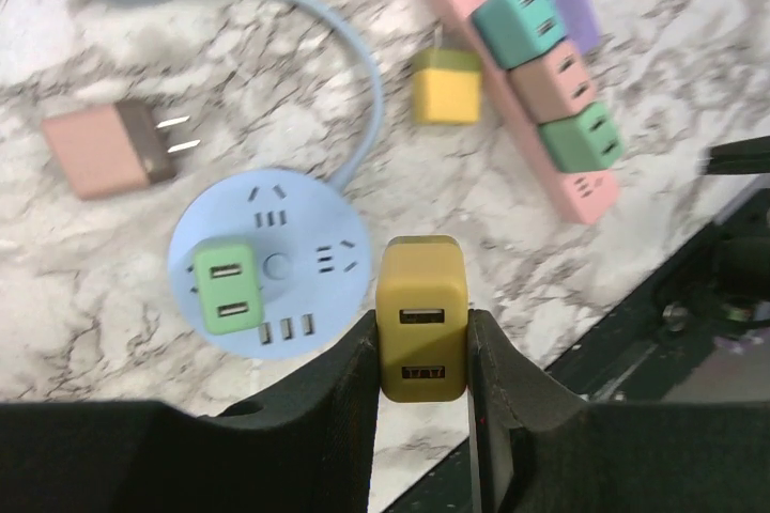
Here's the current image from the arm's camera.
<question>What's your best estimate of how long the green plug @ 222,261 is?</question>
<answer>Approx. 40 millimeters</answer>
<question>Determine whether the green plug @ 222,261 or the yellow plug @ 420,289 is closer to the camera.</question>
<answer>The yellow plug</answer>
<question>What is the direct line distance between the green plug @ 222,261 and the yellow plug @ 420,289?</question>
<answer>Approx. 120 millimeters</answer>
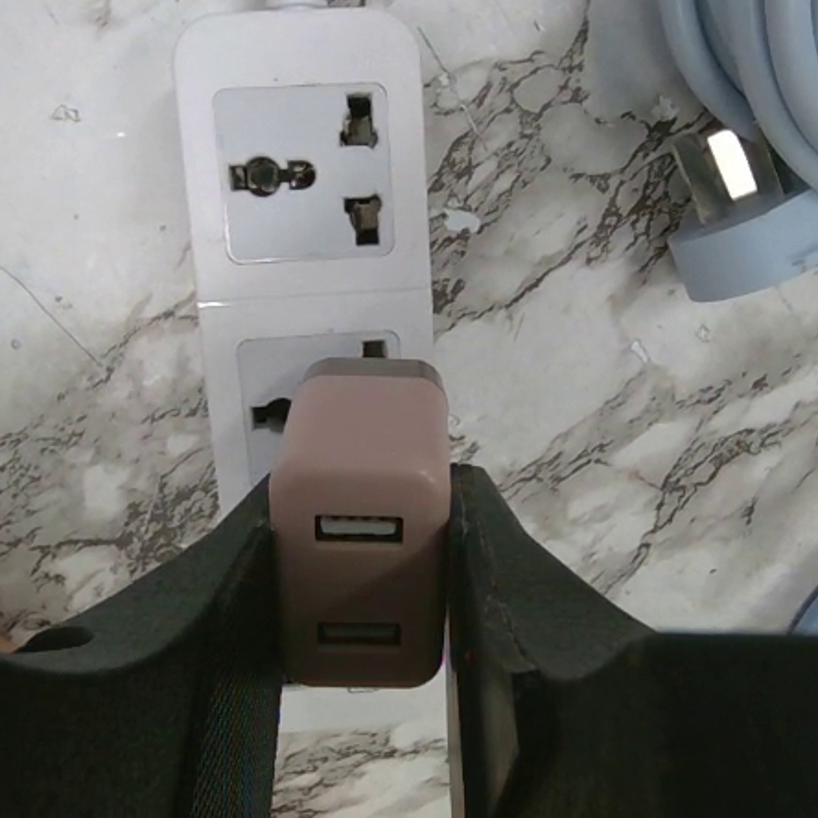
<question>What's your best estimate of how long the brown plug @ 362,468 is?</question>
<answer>Approx. 53 millimeters</answer>
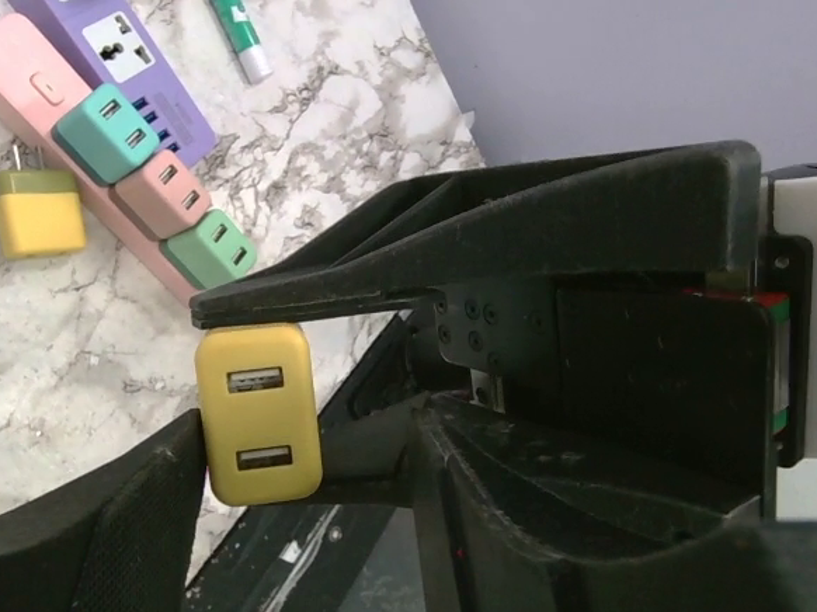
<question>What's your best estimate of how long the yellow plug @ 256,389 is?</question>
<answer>Approx. 41 millimeters</answer>
